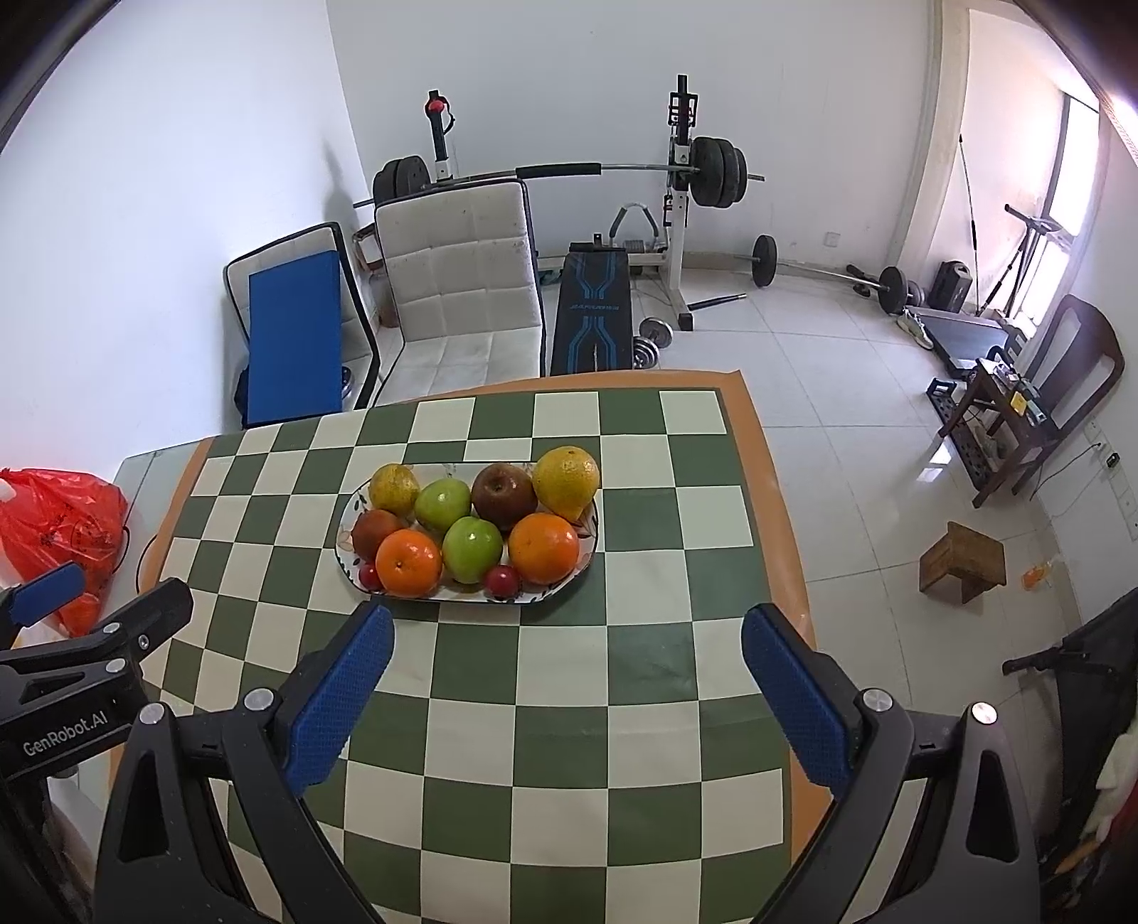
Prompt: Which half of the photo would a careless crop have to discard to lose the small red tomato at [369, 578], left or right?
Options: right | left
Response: left

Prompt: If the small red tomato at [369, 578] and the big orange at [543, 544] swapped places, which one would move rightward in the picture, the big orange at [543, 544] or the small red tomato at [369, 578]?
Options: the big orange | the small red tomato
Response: the small red tomato

